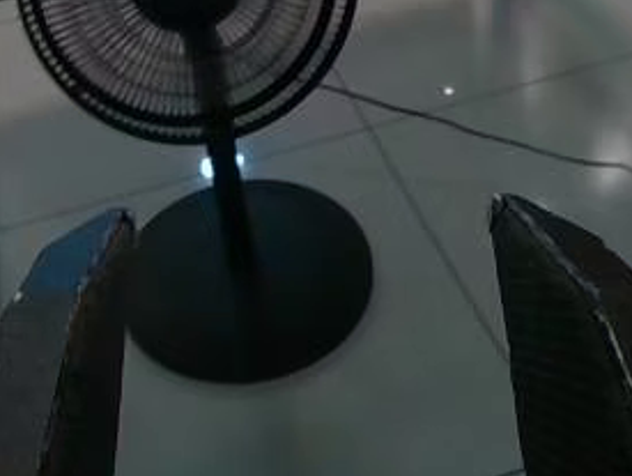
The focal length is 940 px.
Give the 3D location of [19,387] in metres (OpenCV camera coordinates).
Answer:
(-0.024, 0.012, 0.076)

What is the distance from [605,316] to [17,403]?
50mm

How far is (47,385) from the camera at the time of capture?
76 millimetres

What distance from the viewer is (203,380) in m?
1.035

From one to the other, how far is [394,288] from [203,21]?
408mm

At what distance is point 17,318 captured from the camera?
8.5 centimetres

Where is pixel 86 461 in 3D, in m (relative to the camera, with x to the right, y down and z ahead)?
(-0.019, 0.018, 0.080)

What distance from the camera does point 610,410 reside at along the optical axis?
3.20 inches

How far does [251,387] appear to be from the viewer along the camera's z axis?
1.041 metres

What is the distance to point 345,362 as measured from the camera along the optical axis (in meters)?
1.054

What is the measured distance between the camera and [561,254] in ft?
0.314

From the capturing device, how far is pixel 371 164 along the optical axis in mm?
1242

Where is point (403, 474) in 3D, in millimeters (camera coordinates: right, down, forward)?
(82, 226, 963)

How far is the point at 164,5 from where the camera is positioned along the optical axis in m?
0.845
